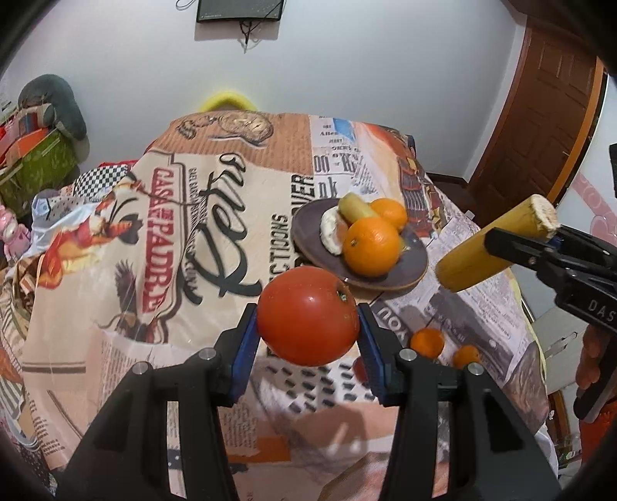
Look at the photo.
Which lies at a shorter distance from the camera: the spot at (471,85) or the spot at (340,410)?
=> spot at (340,410)
I'm trying to figure out if the spot at (286,289) or the spot at (168,375) is closer to the camera. Which?
=> spot at (168,375)
which is deeper the spot at (223,132) or the spot at (500,143)
=> spot at (500,143)
Say the depth of the spot at (311,210). Measure in centimeters. No need to be exact. Digits only.
=> 34
